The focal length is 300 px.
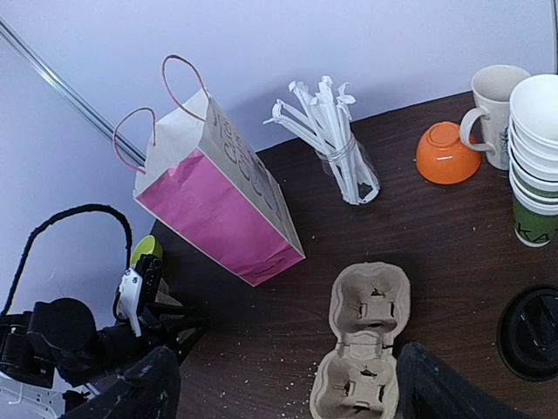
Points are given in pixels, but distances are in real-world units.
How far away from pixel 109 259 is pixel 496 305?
947 mm

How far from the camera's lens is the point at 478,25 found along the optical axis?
1.285ft

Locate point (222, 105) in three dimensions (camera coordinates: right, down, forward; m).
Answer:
(-0.152, -0.255, 0.701)

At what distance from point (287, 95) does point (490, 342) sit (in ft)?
1.993

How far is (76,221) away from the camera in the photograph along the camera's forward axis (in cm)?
72.1

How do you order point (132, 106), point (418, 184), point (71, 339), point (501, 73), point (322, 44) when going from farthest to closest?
point (132, 106) → point (322, 44) → point (418, 184) → point (501, 73) → point (71, 339)

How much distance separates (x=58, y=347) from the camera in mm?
195

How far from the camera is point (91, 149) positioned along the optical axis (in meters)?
0.788

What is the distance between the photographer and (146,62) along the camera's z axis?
2.045 ft

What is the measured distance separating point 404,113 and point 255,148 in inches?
16.23

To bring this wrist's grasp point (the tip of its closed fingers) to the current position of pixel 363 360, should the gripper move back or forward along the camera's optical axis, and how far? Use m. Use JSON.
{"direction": "forward", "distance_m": 0.213}

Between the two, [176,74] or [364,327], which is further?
[176,74]

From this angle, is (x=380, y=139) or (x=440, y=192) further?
(x=380, y=139)

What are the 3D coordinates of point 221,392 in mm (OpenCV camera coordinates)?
(-103, 306, 417)

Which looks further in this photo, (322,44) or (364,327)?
(322,44)

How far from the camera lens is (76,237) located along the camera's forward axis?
713 mm

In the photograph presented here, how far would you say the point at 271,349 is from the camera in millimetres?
423

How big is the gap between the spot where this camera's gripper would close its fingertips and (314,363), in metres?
0.328

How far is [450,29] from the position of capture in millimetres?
419

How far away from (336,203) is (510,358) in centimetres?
38.7

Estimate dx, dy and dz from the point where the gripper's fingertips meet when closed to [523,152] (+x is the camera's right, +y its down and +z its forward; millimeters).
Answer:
(209, -103, 105)

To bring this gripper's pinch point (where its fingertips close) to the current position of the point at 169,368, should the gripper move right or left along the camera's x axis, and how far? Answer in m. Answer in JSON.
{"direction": "left", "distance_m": 0.042}

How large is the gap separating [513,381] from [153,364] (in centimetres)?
36.3

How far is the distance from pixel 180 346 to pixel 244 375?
0.460 feet

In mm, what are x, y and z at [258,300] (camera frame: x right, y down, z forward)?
(-43, 161, 494)

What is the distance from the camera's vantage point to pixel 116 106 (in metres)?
0.764

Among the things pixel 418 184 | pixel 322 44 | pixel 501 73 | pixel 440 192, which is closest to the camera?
pixel 501 73
